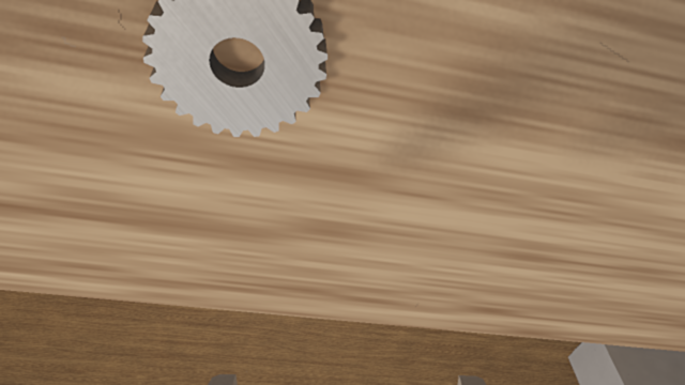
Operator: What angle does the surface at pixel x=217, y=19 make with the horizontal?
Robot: 0°.
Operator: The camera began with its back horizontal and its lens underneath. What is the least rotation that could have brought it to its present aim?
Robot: 42°.
